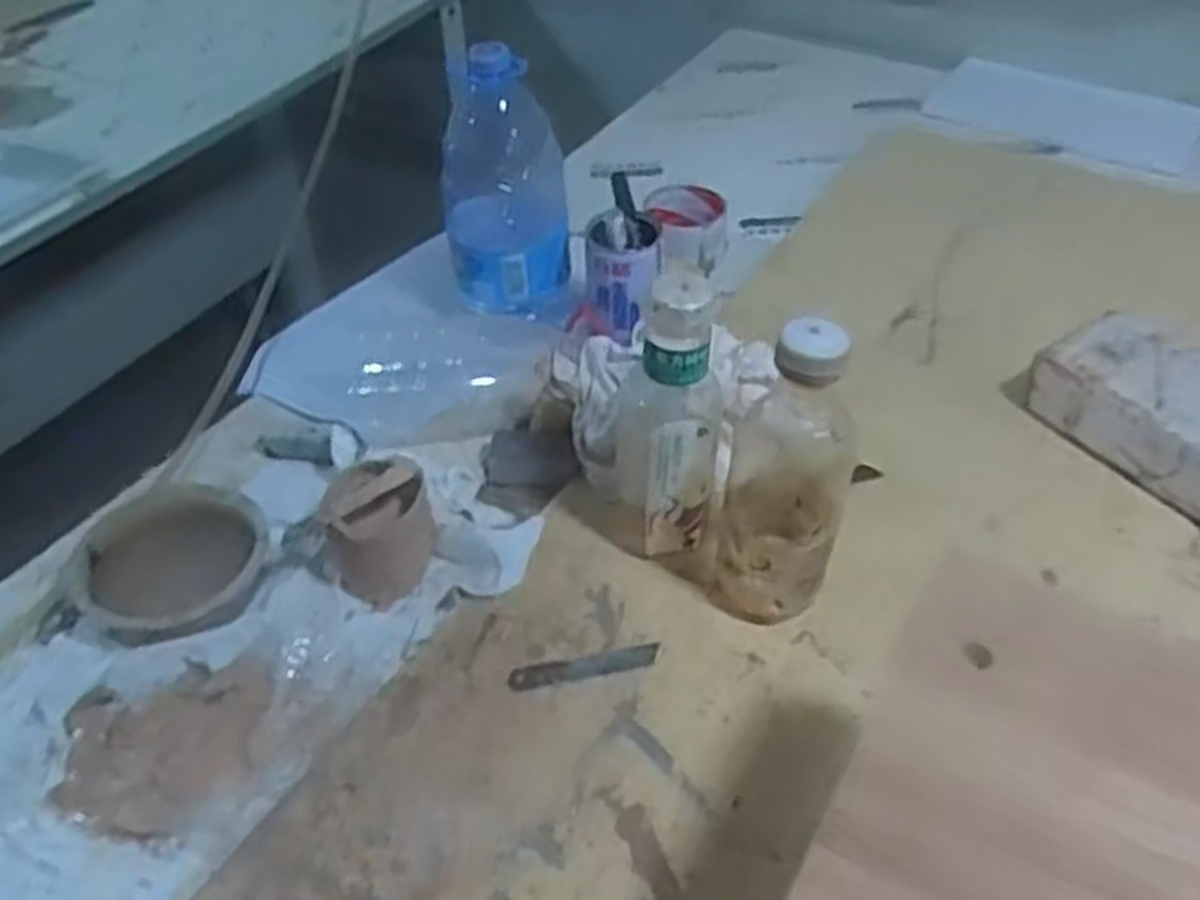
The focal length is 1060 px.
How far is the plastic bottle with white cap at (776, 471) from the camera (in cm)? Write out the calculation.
Edge pixels: (818, 316), (768, 623)
True size ≈ 18.5 cm
Size in the image = √((818 - 768)² + (623 - 316)²) = 311 px
Depth = focal length × true size / size in the image = 1060 × 18.5 / 311 = 63.1 cm
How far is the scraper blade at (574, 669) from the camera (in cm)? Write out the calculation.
Edge pixels: (507, 681), (658, 652)
True size ≈ 9.6 cm
Size in the image = √((658 - 507)² + (681 - 652)²) = 154 px
Depth = focal length × true size / size in the image = 1060 × 9.6 / 154 = 66.1 cm
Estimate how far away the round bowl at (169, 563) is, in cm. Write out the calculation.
Edge pixels: (70, 564), (265, 563)
True size ≈ 13.0 cm
Size in the image = √((265 - 70)² + (564 - 563)²) = 195 px
Depth = focal length × true size / size in the image = 1060 × 13.0 / 195 = 70.7 cm
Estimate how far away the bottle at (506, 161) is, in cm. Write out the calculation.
Edge pixels: (492, 40), (512, 311)
True size ≈ 22.2 cm
Size in the image = √((512 - 492)² + (311 - 40)²) = 272 px
Depth = focal length × true size / size in the image = 1060 × 22.2 / 272 = 86.5 cm
